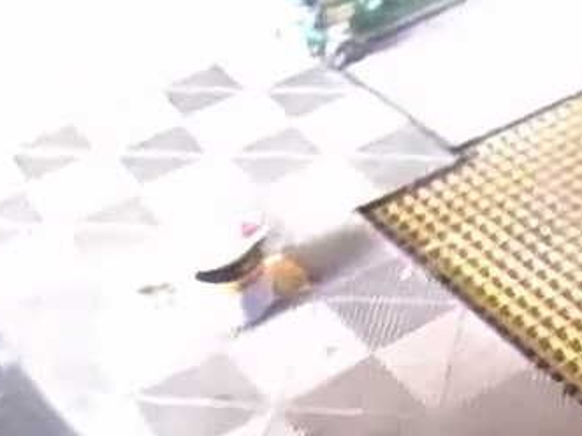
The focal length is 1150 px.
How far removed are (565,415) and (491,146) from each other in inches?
27.39

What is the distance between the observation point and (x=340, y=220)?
88.47 inches

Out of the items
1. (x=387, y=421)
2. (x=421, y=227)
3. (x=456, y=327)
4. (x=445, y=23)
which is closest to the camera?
(x=387, y=421)

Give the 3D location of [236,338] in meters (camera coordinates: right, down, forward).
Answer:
(-0.091, 0.202, 1.944)

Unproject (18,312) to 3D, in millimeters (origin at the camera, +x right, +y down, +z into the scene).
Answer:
(-501, 174, 2176)

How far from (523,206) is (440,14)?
725 mm

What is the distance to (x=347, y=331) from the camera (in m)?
1.971

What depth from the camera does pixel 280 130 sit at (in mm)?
2317

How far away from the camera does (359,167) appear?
225.1 cm

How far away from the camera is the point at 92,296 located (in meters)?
2.085

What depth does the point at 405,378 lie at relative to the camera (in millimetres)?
1851

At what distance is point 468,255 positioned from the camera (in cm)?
203.3

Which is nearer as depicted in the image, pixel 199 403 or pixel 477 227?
pixel 199 403

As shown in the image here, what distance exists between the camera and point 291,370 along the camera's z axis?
1954 mm

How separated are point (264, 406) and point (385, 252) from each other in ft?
1.106

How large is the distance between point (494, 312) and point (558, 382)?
0.737ft

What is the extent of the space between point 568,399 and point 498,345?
0.567ft

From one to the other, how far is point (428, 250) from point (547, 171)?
0.296 metres

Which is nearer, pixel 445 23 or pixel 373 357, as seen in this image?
pixel 373 357

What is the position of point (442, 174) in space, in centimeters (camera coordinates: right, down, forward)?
(29.2, -8.3, 220.7)

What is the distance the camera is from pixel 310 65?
8.456ft

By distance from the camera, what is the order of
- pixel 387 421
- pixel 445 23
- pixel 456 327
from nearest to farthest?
pixel 387 421 < pixel 456 327 < pixel 445 23

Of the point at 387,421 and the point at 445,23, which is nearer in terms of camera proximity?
the point at 387,421
